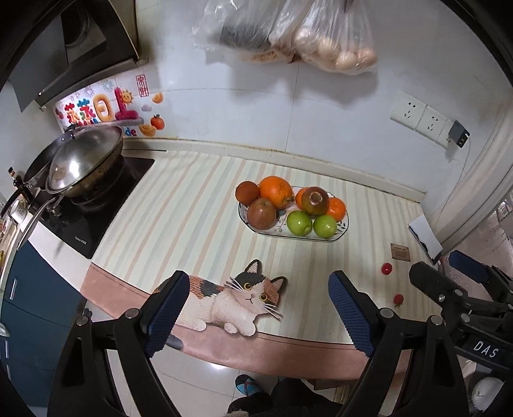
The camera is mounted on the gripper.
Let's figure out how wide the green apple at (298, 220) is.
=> Close to 0.055 m.
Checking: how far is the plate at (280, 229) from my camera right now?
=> It's roughly 0.453 m from the lens.
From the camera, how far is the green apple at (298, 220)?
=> Roughly 0.413 m from the viewpoint.
